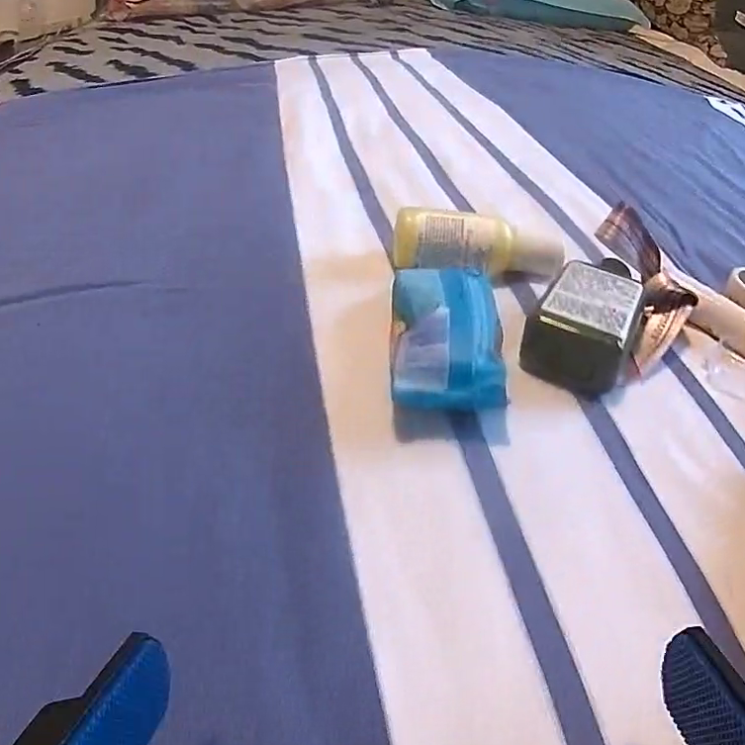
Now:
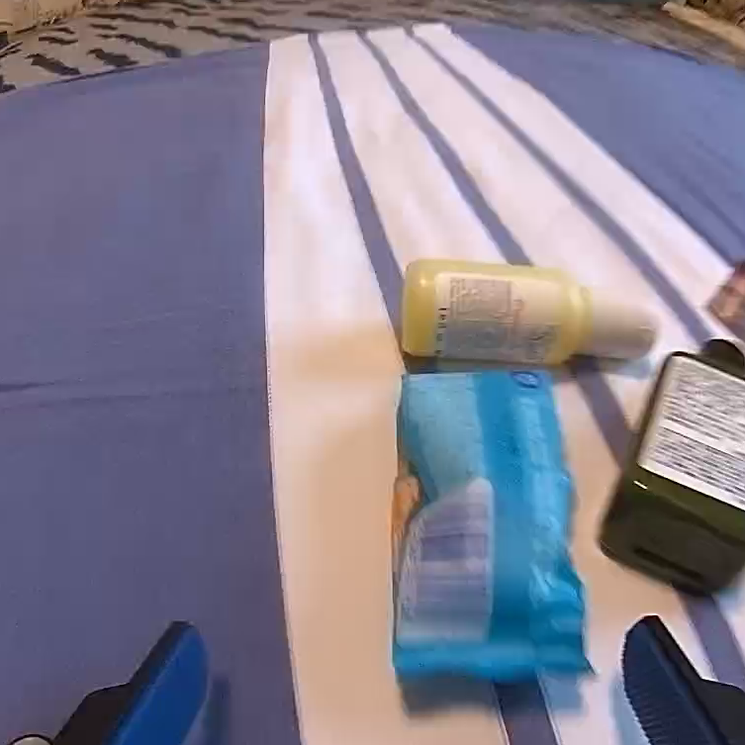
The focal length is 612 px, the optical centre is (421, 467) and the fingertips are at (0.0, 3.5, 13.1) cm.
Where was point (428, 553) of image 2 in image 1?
[412, 345]
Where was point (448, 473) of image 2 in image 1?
[423, 309]
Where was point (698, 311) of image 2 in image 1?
[592, 240]
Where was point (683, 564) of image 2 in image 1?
[573, 372]
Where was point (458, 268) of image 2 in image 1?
[429, 211]
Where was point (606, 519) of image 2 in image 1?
[523, 347]
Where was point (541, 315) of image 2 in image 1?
[484, 240]
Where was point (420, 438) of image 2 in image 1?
[407, 296]
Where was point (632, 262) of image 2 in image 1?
[551, 215]
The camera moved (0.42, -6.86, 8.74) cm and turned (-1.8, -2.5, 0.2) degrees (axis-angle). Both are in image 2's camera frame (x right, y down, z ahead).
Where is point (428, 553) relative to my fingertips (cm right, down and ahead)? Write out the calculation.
In image 1: (412, 345)
Lens distortion: small
Without the rotation = (412, 345) rotated by (1.8, 2.5, -0.2) degrees = (438, 325)
Parallax in y = 325 - 553 = -228 px
Pixels from centre = 325 - 467 = -142 px
Depth = (focal length · move down - pixels from centre · move ahead) / parallax = (612 · (-6.86) - (-142) · 8.74) / (-228) = (-4198.32 - (-1241.08)) / (-228) = -2957.24 / (-228) = 13.0 cm
Right of the camera = (x - centre x) · depth / focal length = (428 - 421) · 13.0 / 612 = 0.1 cm
Down from the camera = (y - centre y) · depth / focal length = (553 - 467) · 13.0 / 612 = 1.8 cm
Offset = (right, down, depth) - fingertips = (0.1, 1.8, 13.0) - (0.0, 3.5, 13.1) = (0.1, -1.7, -0.1) cm
Between the fingers? maybe
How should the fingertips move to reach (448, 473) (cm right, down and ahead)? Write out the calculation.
In image 1: (423, 309)
Lens distortion: small
Without the rotation = (423, 309) rotated by (1.8, 2.5, -0.2) degrees = (449, 288)
Parallax in y = 288 - 473 = -185 px
Pixels from centre = 288 - 467 = -179 px
Depth = (focal length · move down - pixels from centre · move ahead) / parallax = (612 · (-6.86) - (-179) · 8.74) / (-185) = (-4198.32 - (-1564.46)) / (-185) = -2633.86 / (-185) = 14.2 cm
Right of the camera = (x - centre x) · depth / focal length = (448 - 421) · 14.2 / 612 = 0.6 cm
Down from the camera = (y - centre y) · depth / focal length = (473 - 467) · 14.2 / 612 = 0.1 cm
Offset = (right, down, depth) - fingertips = (0.6, 0.1, 14.2) - (0.0, 3.5, 13.1) = (0.6, -3.4, 1.1) cm
Between the fingers? no
